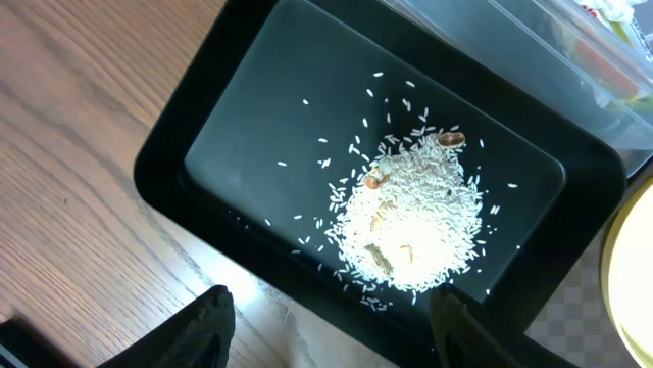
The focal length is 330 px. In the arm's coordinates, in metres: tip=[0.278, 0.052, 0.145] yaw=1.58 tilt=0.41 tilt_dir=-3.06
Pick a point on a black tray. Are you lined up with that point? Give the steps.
Black tray: pixel (255, 112)
Where the gripper would land: (333, 220)
Gap right in the image ≈ -0.059 m
Gap up in the image ≈ 0.080 m
Image right, in the arm's axes = (cos(yaw), sin(yaw)) = (cos(1.58), sin(1.58)) = (-0.009, 1.000)
Image up, in the arm's axes = (-sin(yaw), cos(yaw)) = (-1.000, -0.009)
Move = gap right × image right + gap up × image up = -0.059 × (-0.009, 1.000) + 0.080 × (-1.000, -0.009) = (-0.079, -0.060) m
New position = tip + move = (0.278, 0.052) + (-0.079, -0.060) = (0.199, -0.008) m
Distance to move = √((-0.079)² + (-0.060)²) = 0.099 m
Lined up (within 0.02 m)? 0.099 ≥ 0.02, so no
